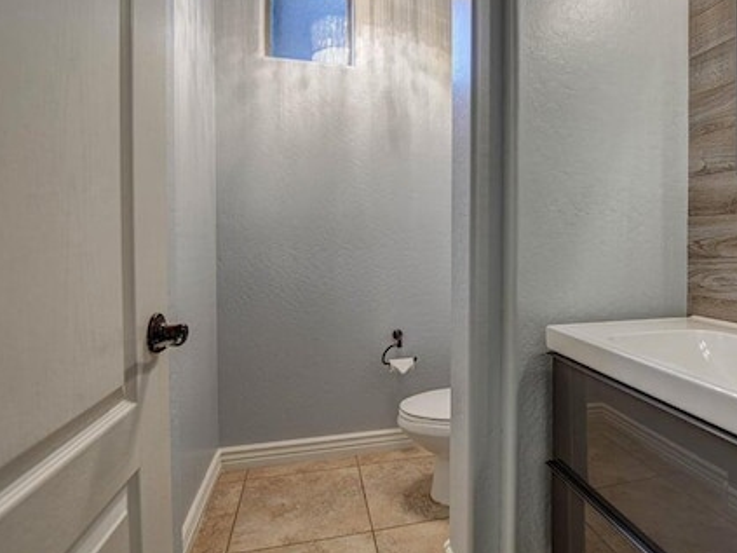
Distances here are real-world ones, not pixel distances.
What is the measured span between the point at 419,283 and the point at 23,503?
1935 mm

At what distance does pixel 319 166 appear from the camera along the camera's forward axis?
2241 mm

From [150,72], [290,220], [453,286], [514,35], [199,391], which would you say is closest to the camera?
[150,72]

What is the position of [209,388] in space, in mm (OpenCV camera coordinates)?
(-677, 488, 2102)

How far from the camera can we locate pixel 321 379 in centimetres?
234

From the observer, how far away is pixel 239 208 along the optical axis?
221cm

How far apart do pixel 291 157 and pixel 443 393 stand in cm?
136

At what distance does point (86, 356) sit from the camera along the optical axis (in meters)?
0.66

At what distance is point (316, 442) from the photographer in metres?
2.34

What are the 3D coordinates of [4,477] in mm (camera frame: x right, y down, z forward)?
(-370, 206, 533)

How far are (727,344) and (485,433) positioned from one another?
2.19ft

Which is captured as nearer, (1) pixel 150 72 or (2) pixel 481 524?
(1) pixel 150 72

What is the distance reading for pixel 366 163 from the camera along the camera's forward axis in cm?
227

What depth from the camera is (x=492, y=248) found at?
120 centimetres

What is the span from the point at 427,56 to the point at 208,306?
5.49ft

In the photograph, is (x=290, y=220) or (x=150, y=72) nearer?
(x=150, y=72)

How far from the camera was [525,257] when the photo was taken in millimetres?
1128

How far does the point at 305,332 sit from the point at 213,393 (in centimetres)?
49

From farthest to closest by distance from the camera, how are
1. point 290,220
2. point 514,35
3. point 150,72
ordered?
point 290,220
point 514,35
point 150,72

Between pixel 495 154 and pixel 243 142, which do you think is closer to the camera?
pixel 495 154

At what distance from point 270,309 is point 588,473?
5.41 feet

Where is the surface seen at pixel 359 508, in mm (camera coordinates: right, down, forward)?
(-13, 958, 1889)

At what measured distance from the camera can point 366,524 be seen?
1.78 m
